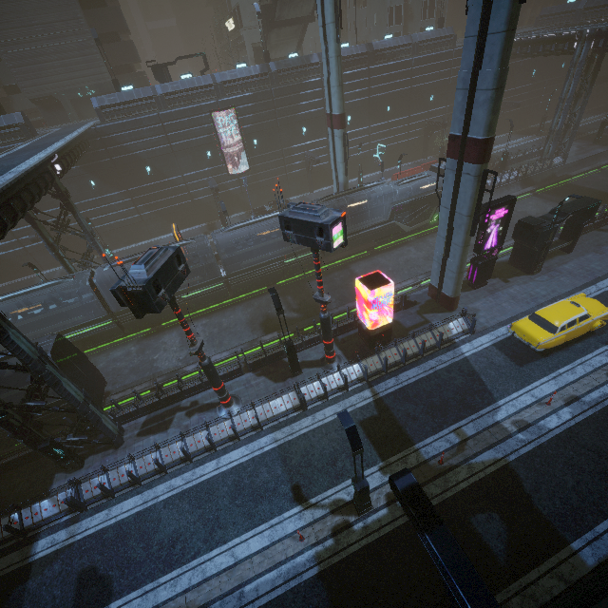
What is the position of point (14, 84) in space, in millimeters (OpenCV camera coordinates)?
(-33394, -25388, 35094)

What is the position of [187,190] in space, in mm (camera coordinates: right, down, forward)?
(-13434, -13105, 35094)

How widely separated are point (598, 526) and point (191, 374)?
20398mm

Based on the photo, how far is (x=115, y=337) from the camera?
2306 centimetres

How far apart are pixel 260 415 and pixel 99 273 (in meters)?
15.7

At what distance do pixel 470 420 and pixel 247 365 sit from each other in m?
11.9

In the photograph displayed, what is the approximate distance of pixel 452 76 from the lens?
39406mm

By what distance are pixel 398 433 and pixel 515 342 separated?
353 inches

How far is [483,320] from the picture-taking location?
740 inches

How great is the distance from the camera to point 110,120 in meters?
30.1

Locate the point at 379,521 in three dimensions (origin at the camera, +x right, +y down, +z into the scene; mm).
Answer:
(2925, 8407, 11773)

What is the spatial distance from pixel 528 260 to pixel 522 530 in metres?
16.9

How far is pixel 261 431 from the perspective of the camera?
15359 millimetres

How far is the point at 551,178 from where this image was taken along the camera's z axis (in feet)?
113

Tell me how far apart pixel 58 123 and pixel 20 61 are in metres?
6.00

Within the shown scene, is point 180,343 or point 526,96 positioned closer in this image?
point 180,343

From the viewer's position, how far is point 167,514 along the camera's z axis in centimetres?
1309

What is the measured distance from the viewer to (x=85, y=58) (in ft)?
112

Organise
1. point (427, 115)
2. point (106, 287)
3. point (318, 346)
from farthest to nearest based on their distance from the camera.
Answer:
point (427, 115), point (106, 287), point (318, 346)

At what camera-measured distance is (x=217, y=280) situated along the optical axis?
76.6 feet

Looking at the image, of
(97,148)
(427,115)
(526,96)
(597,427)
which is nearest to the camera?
(597,427)

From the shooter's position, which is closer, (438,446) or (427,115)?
(438,446)

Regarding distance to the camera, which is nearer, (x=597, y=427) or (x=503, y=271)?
(x=597, y=427)
